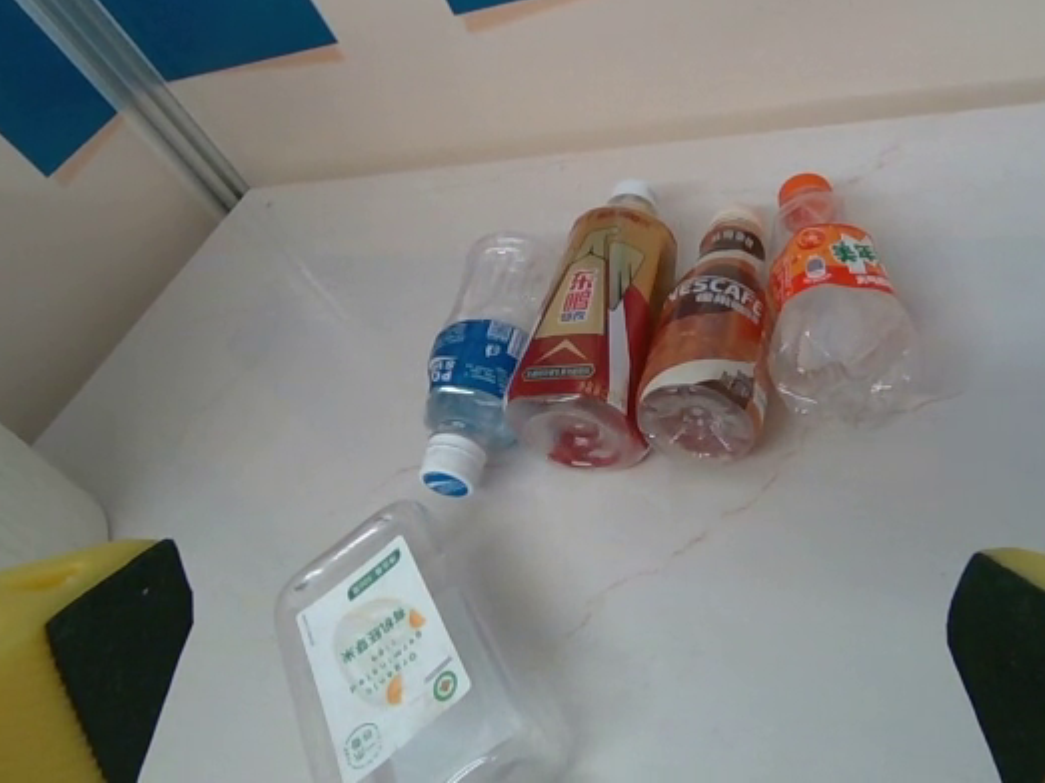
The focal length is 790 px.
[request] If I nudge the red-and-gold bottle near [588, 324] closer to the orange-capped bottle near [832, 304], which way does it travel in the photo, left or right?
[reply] Right.
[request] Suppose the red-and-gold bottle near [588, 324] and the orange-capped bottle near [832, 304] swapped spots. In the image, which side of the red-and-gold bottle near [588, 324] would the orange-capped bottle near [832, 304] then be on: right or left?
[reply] Left.
